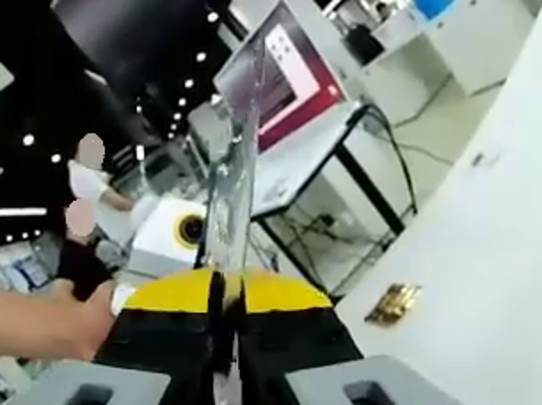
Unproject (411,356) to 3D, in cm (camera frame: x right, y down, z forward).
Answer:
(13.8, 15.8, 33.2)

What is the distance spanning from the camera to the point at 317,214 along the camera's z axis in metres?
2.339

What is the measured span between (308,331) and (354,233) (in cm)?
217.3

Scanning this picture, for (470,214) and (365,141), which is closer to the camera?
(470,214)

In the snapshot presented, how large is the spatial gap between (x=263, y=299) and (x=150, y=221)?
0.589 feet

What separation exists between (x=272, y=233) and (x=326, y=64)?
1.154 m

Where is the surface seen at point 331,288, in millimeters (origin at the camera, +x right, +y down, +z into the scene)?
(336, 488, 2043)

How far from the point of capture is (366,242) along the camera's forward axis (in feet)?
7.115

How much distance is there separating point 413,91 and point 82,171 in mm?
3181

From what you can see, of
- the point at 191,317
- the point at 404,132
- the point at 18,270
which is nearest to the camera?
the point at 191,317

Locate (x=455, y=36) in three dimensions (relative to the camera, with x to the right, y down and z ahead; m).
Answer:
(1.509, -1.201, 2.511)

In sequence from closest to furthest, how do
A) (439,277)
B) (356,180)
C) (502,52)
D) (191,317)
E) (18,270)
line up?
(191,317), (439,277), (356,180), (502,52), (18,270)

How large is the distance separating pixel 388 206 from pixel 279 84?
39.7cm

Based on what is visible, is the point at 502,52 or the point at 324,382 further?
the point at 502,52

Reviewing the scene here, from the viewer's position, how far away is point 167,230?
0.256 meters

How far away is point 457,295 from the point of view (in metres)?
0.354

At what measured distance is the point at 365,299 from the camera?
0.480 meters

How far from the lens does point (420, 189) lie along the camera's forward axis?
2340mm

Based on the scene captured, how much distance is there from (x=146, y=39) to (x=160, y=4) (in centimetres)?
9.4

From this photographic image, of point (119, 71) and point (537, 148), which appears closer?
point (537, 148)

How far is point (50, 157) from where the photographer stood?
476.3 cm

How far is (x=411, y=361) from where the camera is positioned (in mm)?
326

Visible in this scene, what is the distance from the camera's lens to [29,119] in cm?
375.9
